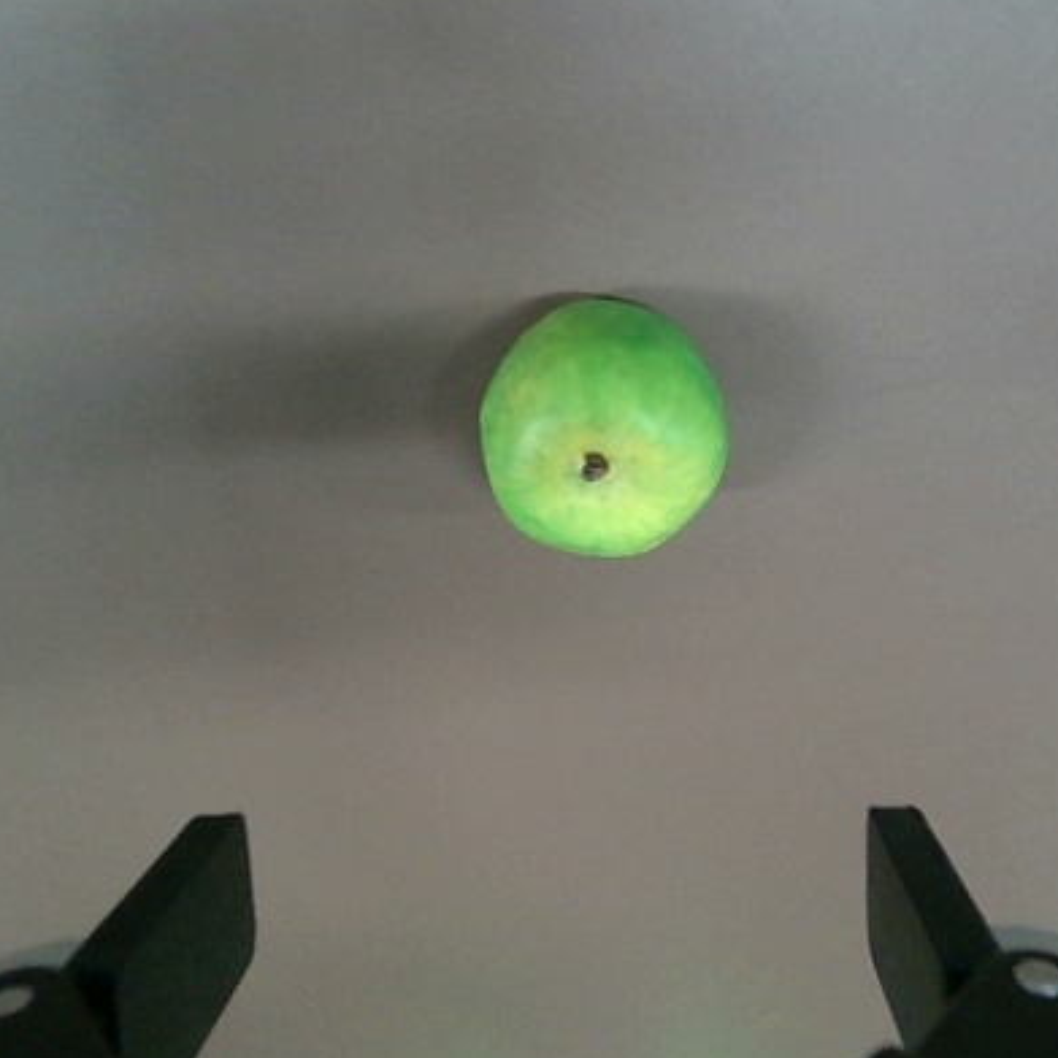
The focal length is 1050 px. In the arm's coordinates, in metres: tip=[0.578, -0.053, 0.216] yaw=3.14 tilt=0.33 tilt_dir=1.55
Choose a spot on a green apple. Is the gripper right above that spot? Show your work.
Green apple: pixel (602, 418)
Spot straight below the gripper: (587, 414)
Gap right in the picture ≈ 0.004 m
Gap up in the picture ≈ -0.001 m
Picture right, in the arm's axes = (cos(yaw), sin(yaw)) = (cos(3.14), sin(3.14)) = (-1.000, 0.002)
Picture up, in the arm's axes = (-sin(yaw), cos(yaw)) = (-0.002, -1.000)
Move = gap right × picture right + gap up × picture up = 0.004 × (-1.000, 0.002) + (-0.001) × (-0.002, -1.000) = (-0.004, 0.001) m
New position = tip + move = (0.578, -0.053) + (-0.004, 0.001) = (0.574, -0.052) m
Length of the move = √((-0.004)² + 0.001²) = 0.004 m
Lined up (within 0.02 m)? 0.004 < 0.02, so yes
